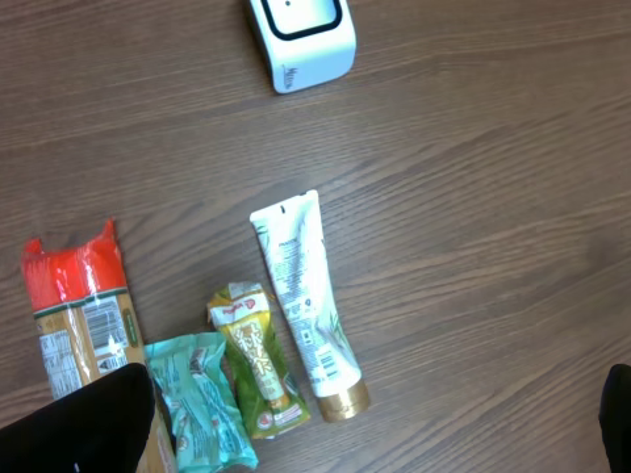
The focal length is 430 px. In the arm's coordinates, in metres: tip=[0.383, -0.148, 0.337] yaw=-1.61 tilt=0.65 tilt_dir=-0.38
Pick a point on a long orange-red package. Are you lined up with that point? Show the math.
Long orange-red package: at (76, 327)
Going straight down, the gripper lands at: (284, 321)
Offset right in the picture ≈ -0.168 m
Offset up in the picture ≈ -0.006 m
Picture right, in the arm's axes = (cos(yaw), sin(yaw)) = (cos(-1.61), sin(-1.61)) = (-0.039, -0.999)
Picture up, in the arm's axes = (-sin(yaw), cos(yaw)) = (0.999, -0.039)
Move = offset right × picture right + offset up × picture up = -0.168 × (-0.039, -0.999) + (-0.006) × (0.999, -0.039) = (0.001, 0.168) m
Target = tip + move = (0.383, -0.148) + (0.001, 0.168) = (0.384, 0.020) m
Distance to move = √(0.001² + 0.168²) = 0.168 m
Lined up (within 0.02 m)? 0.168 ≥ 0.02, so no
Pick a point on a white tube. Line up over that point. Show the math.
White tube: at (305, 301)
Going straight down, the gripper lands at: (284, 321)
Offset right in the picture ≈ 0.016 m
Offset up in the picture ≈ 0.019 m
Picture right, in the arm's axes = (cos(yaw), sin(yaw)) = (cos(-1.61), sin(-1.61)) = (-0.039, -0.999)
Picture up, in the arm's axes = (-sin(yaw), cos(yaw)) = (0.999, -0.039)
Move = offset right × picture right + offset up × picture up = 0.016 × (-0.039, -0.999) + 0.019 × (0.999, -0.039) = (0.018, -0.017) m
Target = tip + move = (0.383, -0.148) + (0.018, -0.017) = (0.401, -0.165) m
Distance to move = √(0.018² + (-0.017)²) = 0.025 m
Lined up to begin with (within 0.02 m)? 0.025 ≥ 0.02, so no
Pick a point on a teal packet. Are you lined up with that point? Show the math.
Teal packet: at (195, 419)
Going straight down, the gripper lands at: (284, 321)
Offset right in the picture ≈ -0.074 m
Offset up in the picture ≈ -0.085 m
Picture right, in the arm's axes = (cos(yaw), sin(yaw)) = (cos(-1.61), sin(-1.61)) = (-0.039, -0.999)
Picture up, in the arm's axes = (-sin(yaw), cos(yaw)) = (0.999, -0.039)
Move = offset right × picture right + offset up × picture up = -0.074 × (-0.039, -0.999) + (-0.085) × (0.999, -0.039) = (-0.082, 0.077) m
Target = tip + move = (0.383, -0.148) + (-0.082, 0.077) = (0.301, -0.071) m
Distance to move = √((-0.082)² + 0.077²) = 0.112 m
Lined up (within 0.02 m)? 0.112 ≥ 0.02, so no
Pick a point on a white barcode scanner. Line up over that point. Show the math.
White barcode scanner: at (299, 38)
Going straight down, the gripper lands at: (284, 321)
Offset right in the picture ≈ -0.001 m
Offset up in the picture ≈ 0.261 m
Picture right, in the arm's axes = (cos(yaw), sin(yaw)) = (cos(-1.61), sin(-1.61)) = (-0.039, -0.999)
Picture up, in the arm's axes = (-sin(yaw), cos(yaw)) = (0.999, -0.039)
Move = offset right × picture right + offset up × picture up = -0.001 × (-0.039, -0.999) + 0.261 × (0.999, -0.039) = (0.261, -0.009) m
Target = tip + move = (0.383, -0.148) + (0.261, -0.009) = (0.644, -0.157) m
Distance to move = √(0.261² + (-0.009)²) = 0.261 m
Lined up to begin with (within 0.02 m)? 0.261 ≥ 0.02, so no
